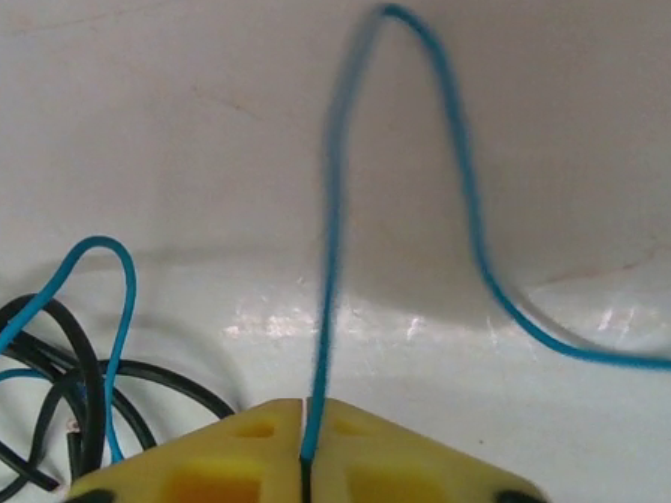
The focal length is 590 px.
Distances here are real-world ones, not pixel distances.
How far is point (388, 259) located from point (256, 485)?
47mm

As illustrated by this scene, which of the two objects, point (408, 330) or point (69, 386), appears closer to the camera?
point (408, 330)

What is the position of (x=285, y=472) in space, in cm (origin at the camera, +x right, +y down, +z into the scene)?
(-0.6, 2.6, 7.0)

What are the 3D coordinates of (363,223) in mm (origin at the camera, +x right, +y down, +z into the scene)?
(5, -5, 104)

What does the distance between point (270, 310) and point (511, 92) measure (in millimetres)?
59

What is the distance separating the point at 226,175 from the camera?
0.106 m

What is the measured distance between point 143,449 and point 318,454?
77 millimetres

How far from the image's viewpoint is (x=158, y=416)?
0.439ft

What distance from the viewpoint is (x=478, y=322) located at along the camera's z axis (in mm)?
107

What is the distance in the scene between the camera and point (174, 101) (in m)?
0.102

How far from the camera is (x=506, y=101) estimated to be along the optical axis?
0.091 m

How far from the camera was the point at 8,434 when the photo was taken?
149 mm

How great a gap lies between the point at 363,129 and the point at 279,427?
4.8cm

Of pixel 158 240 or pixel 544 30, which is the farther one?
pixel 158 240

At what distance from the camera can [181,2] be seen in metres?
0.095

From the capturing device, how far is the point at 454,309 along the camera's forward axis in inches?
4.20

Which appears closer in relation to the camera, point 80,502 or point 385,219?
point 80,502

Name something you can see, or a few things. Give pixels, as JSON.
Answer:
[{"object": "blue wire", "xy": [331, 204]}]
